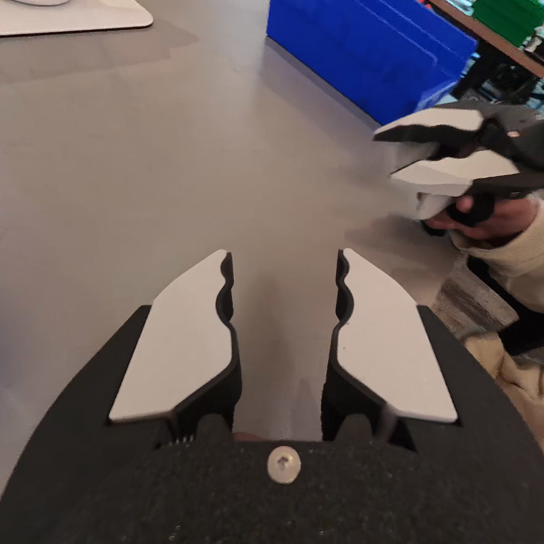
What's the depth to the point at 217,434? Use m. 0.057m
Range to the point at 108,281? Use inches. 7.8in
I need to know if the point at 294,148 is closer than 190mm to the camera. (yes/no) no
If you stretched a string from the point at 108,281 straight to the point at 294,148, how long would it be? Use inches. 9.7in
